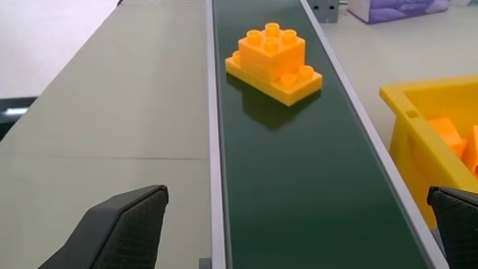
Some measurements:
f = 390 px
Before I pick it up, is the orange studded block at (268, 60) wider than 4.1 centimetres? Answer in JSON. -> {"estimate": true}
How far does the camera sit from the small yellow-orange plastic block at (450, 130)? Measure in centimetres. No need to be exact. Answer in JSON. -> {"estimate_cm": 24}
